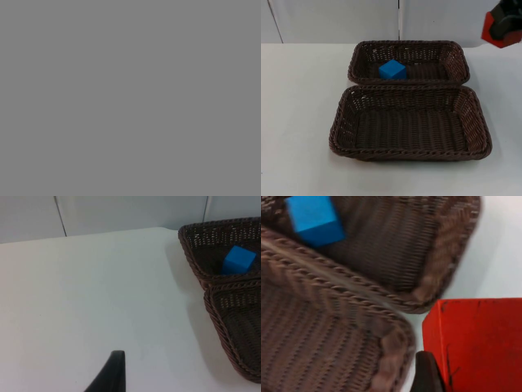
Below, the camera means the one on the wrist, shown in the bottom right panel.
Is the distance from the camera to the spot at pixel (x=433, y=386) greater than the distance to the spot at pixel (x=346, y=320)?
nope
Tell me the distance from the viewpoint to the spot at pixel (x=495, y=360).
approx. 9.1 cm
Estimate the distance between the camera and the red cube near (x=477, y=339).
approx. 9.4 cm
